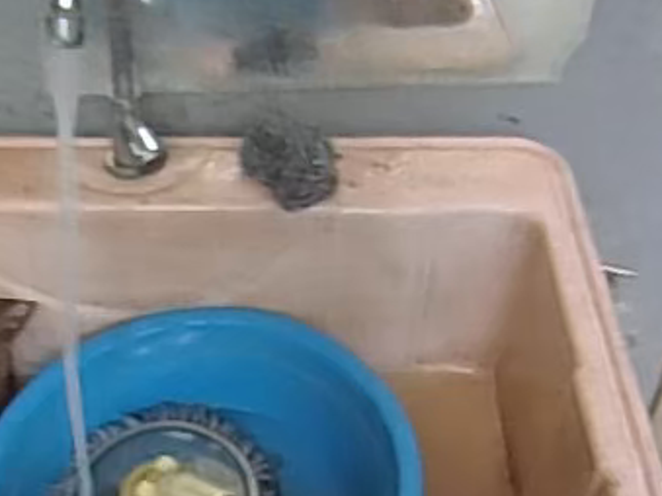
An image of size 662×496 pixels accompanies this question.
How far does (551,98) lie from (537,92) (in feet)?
0.054

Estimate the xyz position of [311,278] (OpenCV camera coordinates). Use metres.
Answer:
(-0.017, 0.027, 1.008)

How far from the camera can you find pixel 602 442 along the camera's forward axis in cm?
79.6

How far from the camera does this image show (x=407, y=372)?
1.073m

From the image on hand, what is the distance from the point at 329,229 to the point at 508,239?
156mm

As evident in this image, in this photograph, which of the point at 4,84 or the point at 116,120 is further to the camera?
the point at 4,84

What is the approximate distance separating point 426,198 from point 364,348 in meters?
0.176

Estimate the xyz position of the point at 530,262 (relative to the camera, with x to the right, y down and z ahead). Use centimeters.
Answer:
(17.2, 1.2, 96.0)

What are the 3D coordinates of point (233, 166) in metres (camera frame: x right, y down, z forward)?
(-0.084, -0.071, 0.966)

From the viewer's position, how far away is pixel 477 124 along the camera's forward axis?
3.483ft

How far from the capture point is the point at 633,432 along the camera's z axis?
798 millimetres

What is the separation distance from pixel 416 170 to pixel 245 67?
0.181m

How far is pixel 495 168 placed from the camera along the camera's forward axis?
0.976 meters

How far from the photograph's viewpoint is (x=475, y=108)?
1.060 meters

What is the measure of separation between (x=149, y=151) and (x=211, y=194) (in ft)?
0.248

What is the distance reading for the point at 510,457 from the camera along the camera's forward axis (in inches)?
40.34

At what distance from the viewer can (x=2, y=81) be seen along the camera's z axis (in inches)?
40.30

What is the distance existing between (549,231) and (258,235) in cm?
24.8

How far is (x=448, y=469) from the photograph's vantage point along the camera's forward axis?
1020 millimetres
